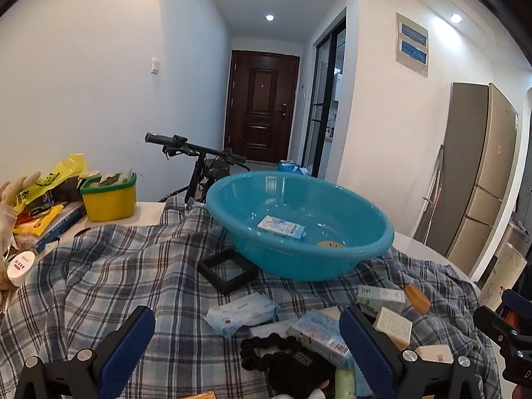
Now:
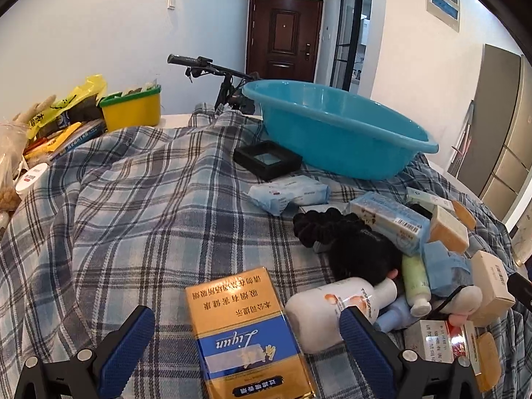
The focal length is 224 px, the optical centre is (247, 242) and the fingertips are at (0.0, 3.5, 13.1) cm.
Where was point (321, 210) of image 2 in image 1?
[264, 335]
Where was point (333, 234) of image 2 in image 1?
[268, 363]
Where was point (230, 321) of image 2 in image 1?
out of view
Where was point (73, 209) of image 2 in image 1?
[62, 312]
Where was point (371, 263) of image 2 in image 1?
[299, 384]
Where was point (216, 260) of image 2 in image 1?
[180, 377]
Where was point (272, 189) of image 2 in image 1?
[225, 315]
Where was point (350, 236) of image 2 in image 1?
[281, 365]
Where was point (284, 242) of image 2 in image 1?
[235, 359]
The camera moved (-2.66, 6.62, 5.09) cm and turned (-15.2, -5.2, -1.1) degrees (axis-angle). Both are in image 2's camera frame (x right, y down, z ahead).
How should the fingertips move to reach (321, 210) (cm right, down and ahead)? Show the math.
Match in image 1: (264, 335)
Lens distortion: too large to triangulate
Estimated depth ~ 20.3 cm
Right of the camera ~ 7.1 cm
Down from the camera ~ -3.0 cm
Offset = (right, down, depth) - fingertips = (7.1, -3.0, 20.3) - (0.0, 3.5, 13.1) = (7.1, -6.5, 7.2) cm
Between the fingers? no
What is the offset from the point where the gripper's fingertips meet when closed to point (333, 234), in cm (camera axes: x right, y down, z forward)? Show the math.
Match in image 1: (268, 363)
Lens distortion: too large to triangulate
Estimated depth ~ 15.3 cm
Right of the camera ~ 6.2 cm
Down from the camera ~ -0.6 cm
Offset = (right, down, depth) - fingertips = (6.2, -0.6, 15.3) - (0.0, 3.5, 13.1) = (6.2, -4.1, 2.2) cm
Between the fingers? no
